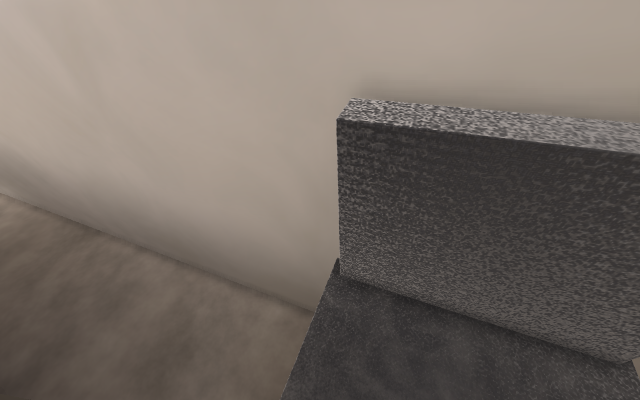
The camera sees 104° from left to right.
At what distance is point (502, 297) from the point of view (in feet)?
1.232

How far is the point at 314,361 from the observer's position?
16.14 inches

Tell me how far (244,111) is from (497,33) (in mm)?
370

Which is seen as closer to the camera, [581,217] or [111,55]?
[581,217]

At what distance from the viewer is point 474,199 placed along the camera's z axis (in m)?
0.283

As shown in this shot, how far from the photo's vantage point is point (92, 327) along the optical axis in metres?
1.019

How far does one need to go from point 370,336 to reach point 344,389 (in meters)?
0.088

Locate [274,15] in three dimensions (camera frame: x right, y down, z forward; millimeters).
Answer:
(-59, -238, 327)

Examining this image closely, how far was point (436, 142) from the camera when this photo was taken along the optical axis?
25.6 cm

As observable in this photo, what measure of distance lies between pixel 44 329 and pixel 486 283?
1.563 meters

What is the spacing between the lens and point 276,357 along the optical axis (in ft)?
2.943

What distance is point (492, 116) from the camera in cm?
26.0

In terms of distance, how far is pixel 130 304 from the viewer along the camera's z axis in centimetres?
107.9

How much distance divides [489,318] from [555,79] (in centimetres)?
36.2

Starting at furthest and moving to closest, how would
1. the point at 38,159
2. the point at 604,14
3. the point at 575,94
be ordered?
the point at 38,159, the point at 575,94, the point at 604,14

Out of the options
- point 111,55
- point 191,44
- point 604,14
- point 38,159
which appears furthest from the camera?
point 38,159

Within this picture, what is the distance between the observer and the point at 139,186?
82.6 cm

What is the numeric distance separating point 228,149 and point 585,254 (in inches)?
22.62

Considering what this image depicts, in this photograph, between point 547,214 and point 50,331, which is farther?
point 50,331

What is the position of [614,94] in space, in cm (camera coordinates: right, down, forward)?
(29.8, -10.7, 25.7)

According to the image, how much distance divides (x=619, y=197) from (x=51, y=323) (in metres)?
1.677

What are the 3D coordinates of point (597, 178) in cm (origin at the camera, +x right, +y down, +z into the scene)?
(24.5, -1.9, 22.3)

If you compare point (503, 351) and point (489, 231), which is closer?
point (489, 231)
